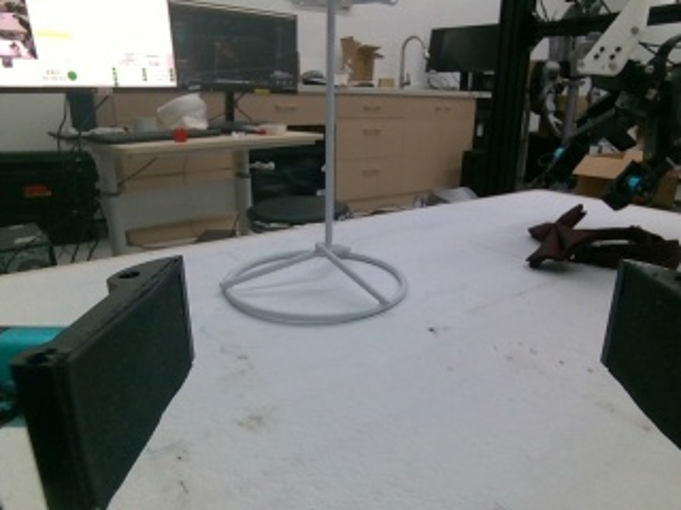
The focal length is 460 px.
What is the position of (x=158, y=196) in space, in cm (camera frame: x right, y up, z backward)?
(-71.9, 23.2, -184.4)

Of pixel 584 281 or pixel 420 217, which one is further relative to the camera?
pixel 420 217

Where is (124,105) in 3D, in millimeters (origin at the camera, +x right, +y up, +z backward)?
(-897, 625, -1934)

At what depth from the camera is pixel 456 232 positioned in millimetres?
494

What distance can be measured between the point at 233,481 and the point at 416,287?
8.31 inches

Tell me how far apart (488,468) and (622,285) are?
0.117 m

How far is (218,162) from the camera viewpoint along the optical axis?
211.1 cm

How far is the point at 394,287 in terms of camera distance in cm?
35.2

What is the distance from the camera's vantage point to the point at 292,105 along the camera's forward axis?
276.8cm

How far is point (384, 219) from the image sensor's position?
54.1cm

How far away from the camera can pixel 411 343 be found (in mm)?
273

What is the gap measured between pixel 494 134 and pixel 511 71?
0.662 ft

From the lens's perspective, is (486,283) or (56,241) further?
(56,241)

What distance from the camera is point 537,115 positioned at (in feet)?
11.696

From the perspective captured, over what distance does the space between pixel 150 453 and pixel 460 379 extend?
14.9cm

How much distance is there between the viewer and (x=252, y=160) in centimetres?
244.1

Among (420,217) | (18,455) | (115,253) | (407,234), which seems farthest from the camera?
(115,253)

